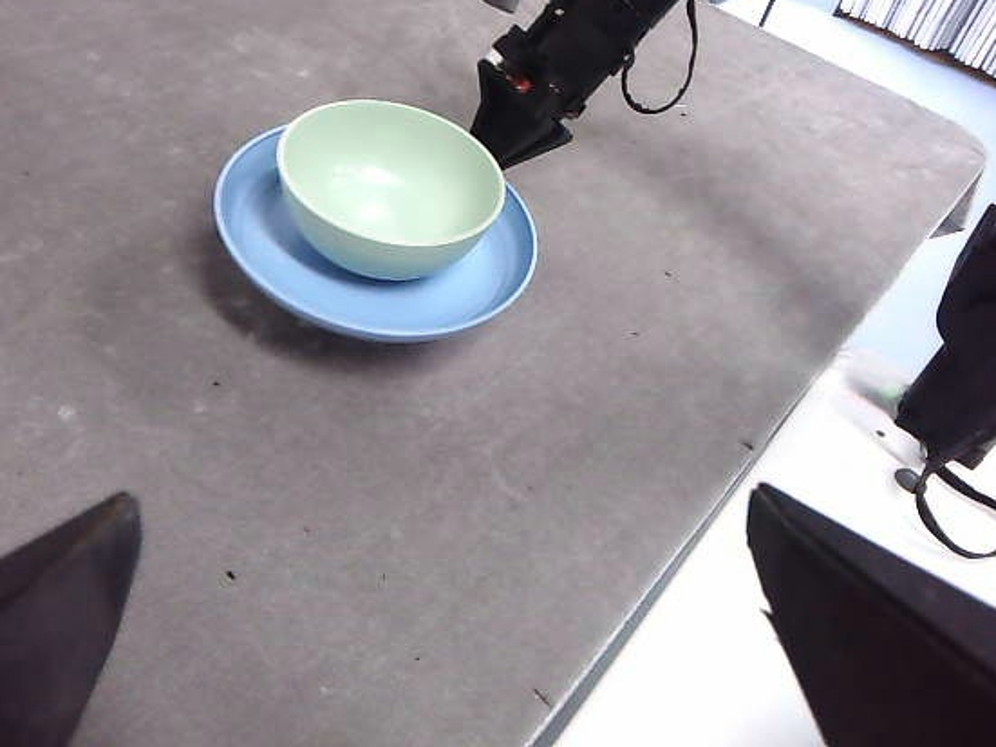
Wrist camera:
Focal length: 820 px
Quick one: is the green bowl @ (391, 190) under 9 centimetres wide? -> no
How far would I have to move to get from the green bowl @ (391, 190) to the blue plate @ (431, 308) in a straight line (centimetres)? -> 9.5
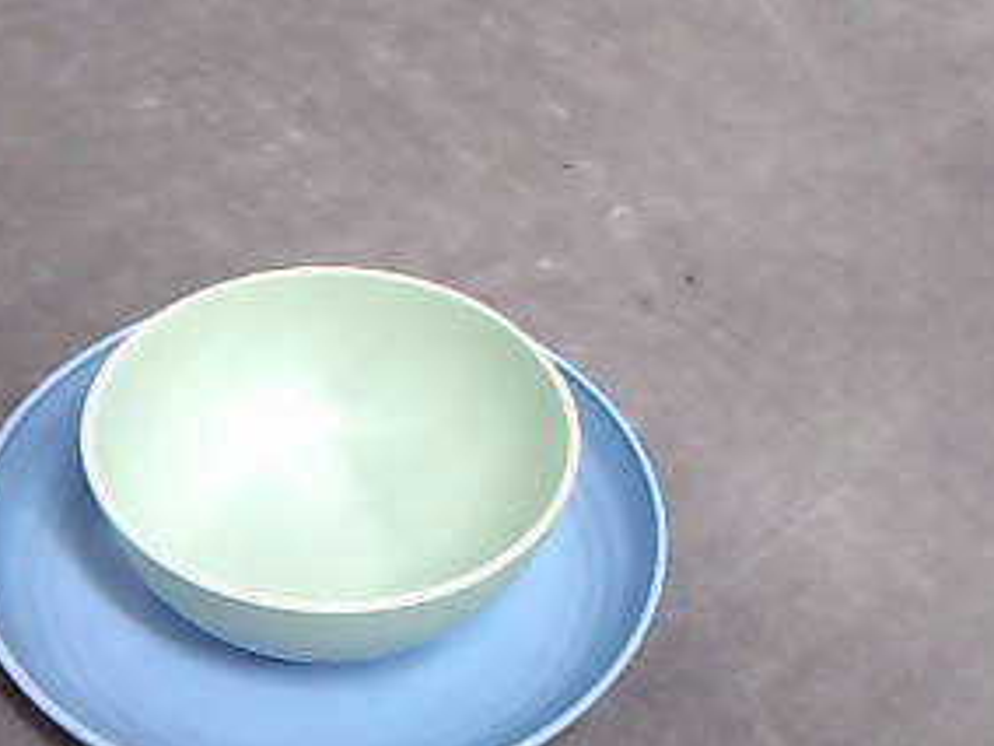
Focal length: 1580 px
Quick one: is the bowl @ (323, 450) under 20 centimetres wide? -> yes
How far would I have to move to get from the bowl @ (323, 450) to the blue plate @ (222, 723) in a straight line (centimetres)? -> 10.4
